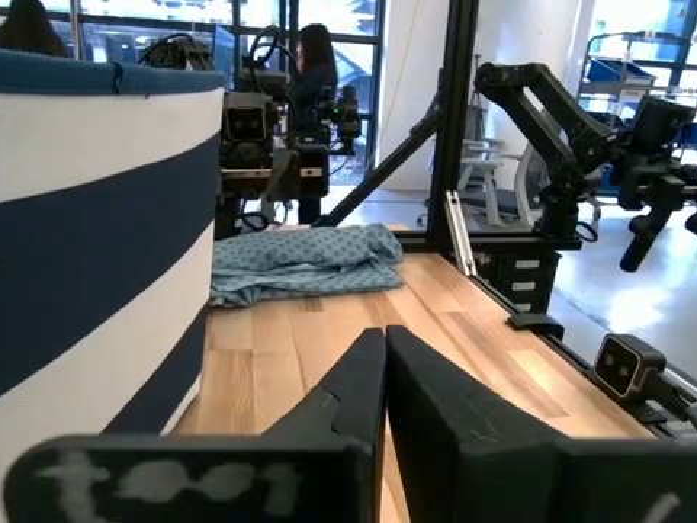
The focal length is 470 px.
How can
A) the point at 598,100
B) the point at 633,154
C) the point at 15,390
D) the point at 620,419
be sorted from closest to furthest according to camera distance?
the point at 15,390
the point at 620,419
the point at 633,154
the point at 598,100

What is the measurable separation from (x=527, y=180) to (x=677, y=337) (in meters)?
1.182

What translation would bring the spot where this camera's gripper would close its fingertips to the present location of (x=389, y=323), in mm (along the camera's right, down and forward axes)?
(39, 53, 447)

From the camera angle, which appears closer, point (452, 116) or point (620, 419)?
point (620, 419)

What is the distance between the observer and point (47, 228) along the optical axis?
0.503ft

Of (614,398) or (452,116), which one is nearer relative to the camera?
(614,398)

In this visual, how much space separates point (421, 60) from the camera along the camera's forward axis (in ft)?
13.256

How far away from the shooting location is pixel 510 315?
574 millimetres

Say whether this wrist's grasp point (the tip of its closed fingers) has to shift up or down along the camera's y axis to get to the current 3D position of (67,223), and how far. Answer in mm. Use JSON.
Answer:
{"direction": "up", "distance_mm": 34}

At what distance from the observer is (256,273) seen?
24.05 inches

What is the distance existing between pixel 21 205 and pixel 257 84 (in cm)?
47.8

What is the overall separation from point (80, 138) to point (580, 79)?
15.115 ft

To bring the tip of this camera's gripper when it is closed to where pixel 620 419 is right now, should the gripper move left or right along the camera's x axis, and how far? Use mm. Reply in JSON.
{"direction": "right", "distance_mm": 223}

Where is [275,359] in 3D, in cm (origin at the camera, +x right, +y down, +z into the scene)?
(-7.3, 9.8, 46.8)

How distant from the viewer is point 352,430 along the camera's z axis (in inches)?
2.38

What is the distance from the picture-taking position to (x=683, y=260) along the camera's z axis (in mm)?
3597

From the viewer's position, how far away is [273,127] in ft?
1.877

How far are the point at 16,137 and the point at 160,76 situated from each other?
0.288 feet

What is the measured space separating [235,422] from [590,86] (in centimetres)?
447.2

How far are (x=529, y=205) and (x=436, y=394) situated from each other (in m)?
3.064

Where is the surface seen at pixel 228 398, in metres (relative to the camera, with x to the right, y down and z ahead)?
(-0.103, 0.118, 0.401)

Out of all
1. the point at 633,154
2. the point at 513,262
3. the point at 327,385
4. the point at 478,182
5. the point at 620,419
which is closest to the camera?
the point at 327,385

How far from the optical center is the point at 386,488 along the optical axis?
31.4cm

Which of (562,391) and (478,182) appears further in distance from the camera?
(478,182)

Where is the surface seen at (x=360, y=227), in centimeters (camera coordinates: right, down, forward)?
(1.9, -5.3, 73.7)

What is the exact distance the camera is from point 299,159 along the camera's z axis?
1.802ft

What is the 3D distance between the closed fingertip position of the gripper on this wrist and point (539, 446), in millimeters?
69
